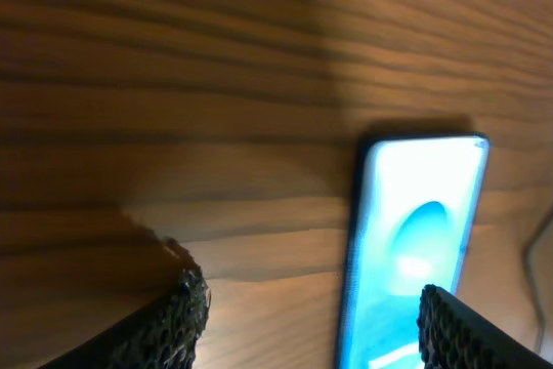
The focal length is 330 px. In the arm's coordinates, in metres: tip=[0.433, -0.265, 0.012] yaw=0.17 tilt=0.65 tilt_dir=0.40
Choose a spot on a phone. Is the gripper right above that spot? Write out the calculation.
Phone: pixel (419, 172)
Spot straight below the gripper: (272, 270)
Gap right in the image ≈ 0.058 m
Gap up in the image ≈ 0.027 m
Image right, in the arm's axes = (cos(yaw), sin(yaw)) = (cos(0.17), sin(0.17)) = (0.986, 0.169)
Image up, in the arm's axes = (-sin(yaw), cos(yaw)) = (-0.169, 0.986)
Move = gap right × image right + gap up × image up = 0.058 × (0.986, 0.169) + 0.027 × (-0.169, 0.986) = (0.053, 0.036) m
Goal = tip + move = (0.433, -0.265) + (0.053, 0.036) = (0.486, -0.229) m
Length of the move = √(0.053² + 0.036²) = 0.064 m
Lined up (within 0.02 m)? 0.064 ≥ 0.02, so no
